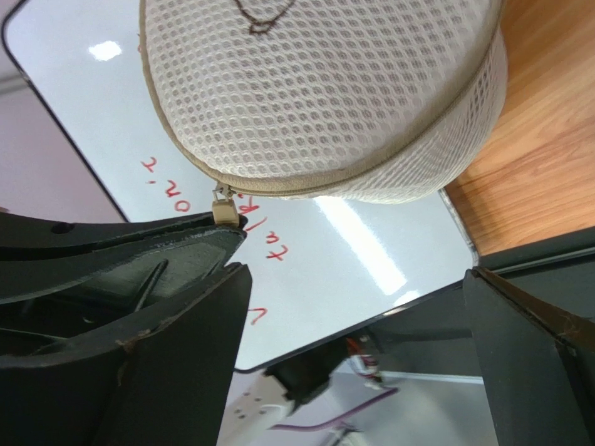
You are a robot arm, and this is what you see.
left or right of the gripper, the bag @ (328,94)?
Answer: Left.
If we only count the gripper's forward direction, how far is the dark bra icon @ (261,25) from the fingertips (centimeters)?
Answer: 6.7 centimeters.
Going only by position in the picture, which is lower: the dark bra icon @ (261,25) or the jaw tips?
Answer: The jaw tips.
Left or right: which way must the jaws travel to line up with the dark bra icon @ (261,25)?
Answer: Left.
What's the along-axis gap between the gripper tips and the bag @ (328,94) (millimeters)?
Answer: 44 millimeters.
